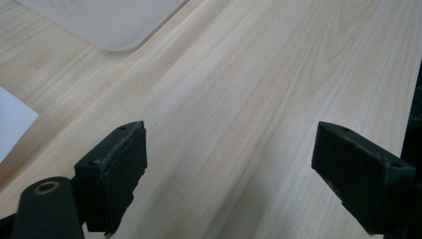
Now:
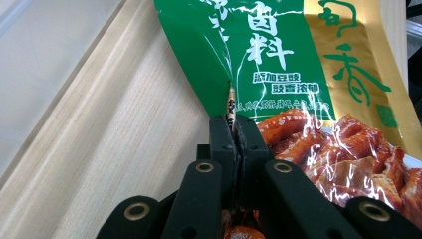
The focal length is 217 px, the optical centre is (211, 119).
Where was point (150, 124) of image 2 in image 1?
[250, 11]
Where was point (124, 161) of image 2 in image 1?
[234, 23]
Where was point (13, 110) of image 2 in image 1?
out of view
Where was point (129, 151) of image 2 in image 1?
[237, 19]
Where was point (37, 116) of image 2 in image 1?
out of view
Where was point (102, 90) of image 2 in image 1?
out of view
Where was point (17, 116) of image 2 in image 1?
out of view
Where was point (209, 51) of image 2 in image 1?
out of view
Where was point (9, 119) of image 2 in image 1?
out of view
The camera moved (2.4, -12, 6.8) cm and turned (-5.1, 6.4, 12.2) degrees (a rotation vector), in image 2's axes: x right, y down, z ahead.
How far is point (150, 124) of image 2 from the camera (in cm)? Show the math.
In image 1: (250, 11)
Lens distortion: small
With the camera's turn undone = (250, 11) rotated by (5.1, -6.4, -12.2) degrees = (200, -17)
Disparity in y = -17 - 124 = -141 px
Pixels from centre = -17 - 119 = -136 px
Depth = (focal length × move down - pixels from centre × move ahead) / disparity = (217 × (-12) - (-136) × 6.8) / (-141) = (-2604 - (-924.8)) / (-141) = -1679.2 / (-141) = 11.9 cm
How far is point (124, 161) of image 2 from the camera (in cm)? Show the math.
In image 1: (234, 23)
Lens distortion: small
With the camera's turn undone = (234, 23) rotated by (5.1, -6.4, -12.2) degrees = (187, -1)
Disparity in y = -1 - 161 = -162 px
Pixels from centre = -1 - 119 = -120 px
Depth = (focal length × move down - pixels from centre × move ahead) / disparity = (217 × (-12) - (-120) × 6.8) / (-162) = (-2604 - (-816)) / (-162) = -1788 / (-162) = 11.0 cm
